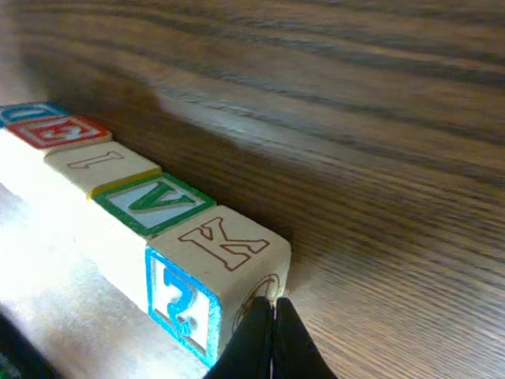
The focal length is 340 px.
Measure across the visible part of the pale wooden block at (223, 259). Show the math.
True span ≈ 4.2 cm
Endpoints: (160, 324), (258, 224)
Apparent span = sqrt((258 - 160)^2 + (324 - 224)^2) = 140 px
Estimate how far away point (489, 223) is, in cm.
7.4
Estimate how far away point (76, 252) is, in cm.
21.2
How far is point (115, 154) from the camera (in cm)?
13.2
